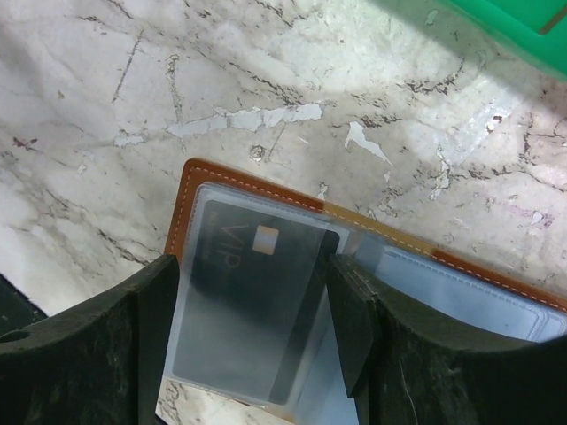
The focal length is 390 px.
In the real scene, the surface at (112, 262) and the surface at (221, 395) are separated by 3 inches, point to point.
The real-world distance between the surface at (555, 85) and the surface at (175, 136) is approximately 5 inches.
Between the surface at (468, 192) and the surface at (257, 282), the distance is 3 inches.
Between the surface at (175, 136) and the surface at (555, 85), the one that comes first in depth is the surface at (555, 85).
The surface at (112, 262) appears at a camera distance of 7 inches.
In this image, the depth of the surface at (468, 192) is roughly 5 inches.
